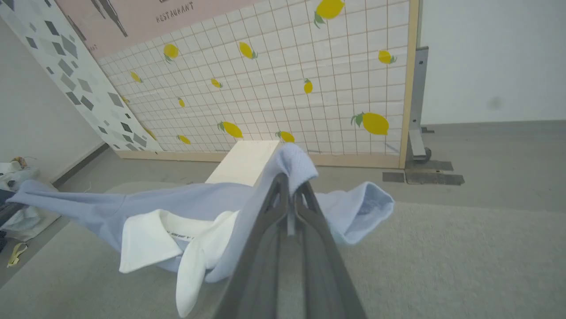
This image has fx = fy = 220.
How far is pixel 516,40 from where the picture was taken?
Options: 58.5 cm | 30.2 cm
58.5 cm
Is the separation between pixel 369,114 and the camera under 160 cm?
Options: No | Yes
Yes
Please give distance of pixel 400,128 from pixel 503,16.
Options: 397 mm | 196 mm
397 mm
